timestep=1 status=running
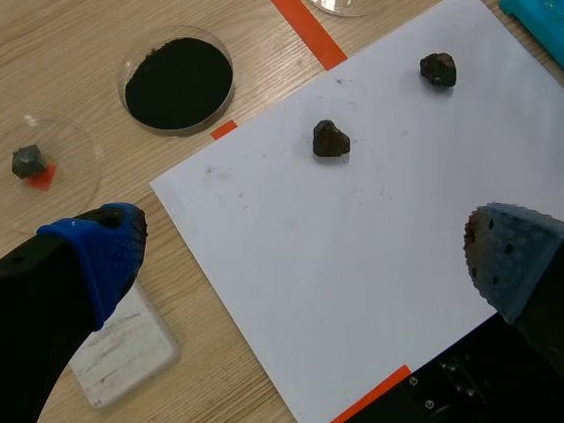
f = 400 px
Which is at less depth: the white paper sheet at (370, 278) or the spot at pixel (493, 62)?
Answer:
white paper sheet at (370, 278)
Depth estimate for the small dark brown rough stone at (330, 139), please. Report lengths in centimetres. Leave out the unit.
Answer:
27.6
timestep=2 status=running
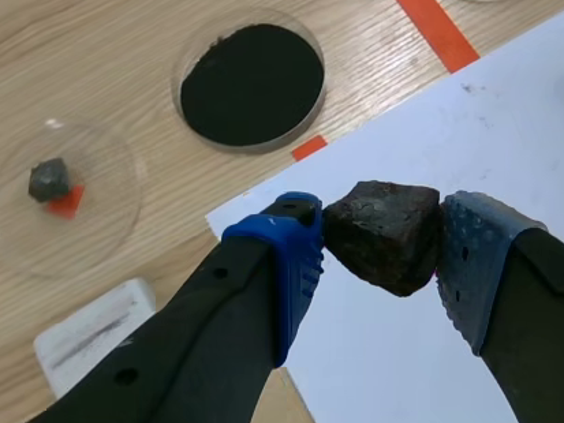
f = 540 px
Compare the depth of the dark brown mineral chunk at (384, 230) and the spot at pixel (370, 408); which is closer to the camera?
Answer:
dark brown mineral chunk at (384, 230)
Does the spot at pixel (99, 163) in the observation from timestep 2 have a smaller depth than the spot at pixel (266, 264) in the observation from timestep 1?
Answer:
No
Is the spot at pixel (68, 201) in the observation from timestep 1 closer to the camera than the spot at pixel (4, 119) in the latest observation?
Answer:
Yes
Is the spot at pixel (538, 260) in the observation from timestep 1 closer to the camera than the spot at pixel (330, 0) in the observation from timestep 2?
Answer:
Yes
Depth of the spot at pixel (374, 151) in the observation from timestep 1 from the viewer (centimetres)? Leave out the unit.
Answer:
29.2
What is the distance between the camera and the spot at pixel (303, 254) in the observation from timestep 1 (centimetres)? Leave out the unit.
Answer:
27.2
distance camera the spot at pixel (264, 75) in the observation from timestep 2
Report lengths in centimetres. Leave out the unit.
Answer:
31.6
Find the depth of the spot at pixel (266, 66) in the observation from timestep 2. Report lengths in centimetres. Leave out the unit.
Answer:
31.7
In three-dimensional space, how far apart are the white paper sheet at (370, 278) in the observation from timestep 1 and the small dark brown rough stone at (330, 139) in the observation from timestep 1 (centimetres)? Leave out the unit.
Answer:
10.0
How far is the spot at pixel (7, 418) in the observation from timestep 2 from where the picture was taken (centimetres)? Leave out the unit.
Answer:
28.2
